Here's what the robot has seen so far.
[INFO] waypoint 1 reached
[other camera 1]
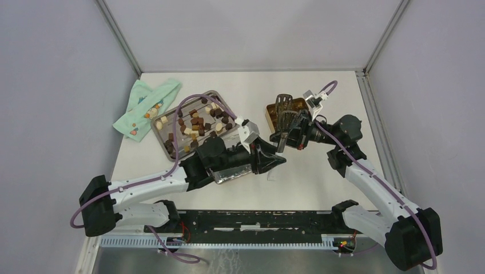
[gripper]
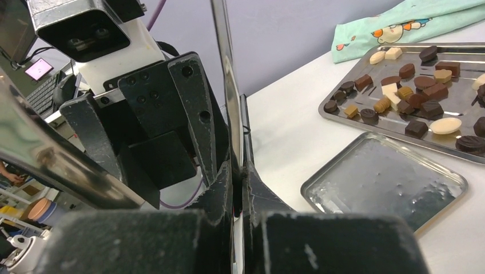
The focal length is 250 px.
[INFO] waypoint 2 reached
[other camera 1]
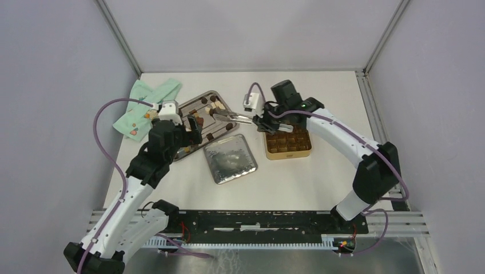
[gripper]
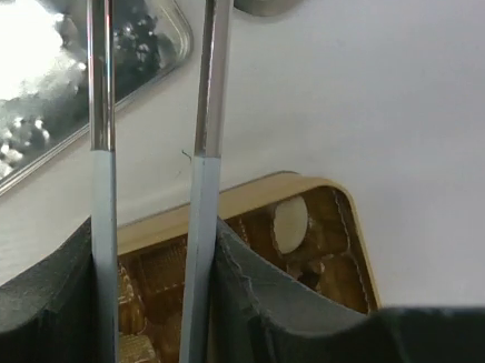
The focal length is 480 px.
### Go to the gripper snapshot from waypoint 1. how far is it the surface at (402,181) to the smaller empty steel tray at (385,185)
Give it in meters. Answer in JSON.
{"result_m": 0.026}

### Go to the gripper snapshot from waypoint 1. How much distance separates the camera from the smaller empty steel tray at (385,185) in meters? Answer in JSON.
{"result_m": 0.400}

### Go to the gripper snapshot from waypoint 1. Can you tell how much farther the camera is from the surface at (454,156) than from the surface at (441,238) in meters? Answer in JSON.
{"result_m": 0.048}

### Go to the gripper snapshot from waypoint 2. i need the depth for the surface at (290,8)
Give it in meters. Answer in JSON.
{"result_m": 0.312}

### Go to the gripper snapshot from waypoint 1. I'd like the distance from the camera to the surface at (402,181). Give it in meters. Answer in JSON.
{"result_m": 0.388}

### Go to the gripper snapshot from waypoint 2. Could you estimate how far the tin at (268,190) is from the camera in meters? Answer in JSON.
{"result_m": 0.288}

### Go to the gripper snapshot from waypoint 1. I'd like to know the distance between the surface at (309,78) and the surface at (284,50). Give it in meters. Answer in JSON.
{"result_m": 0.133}

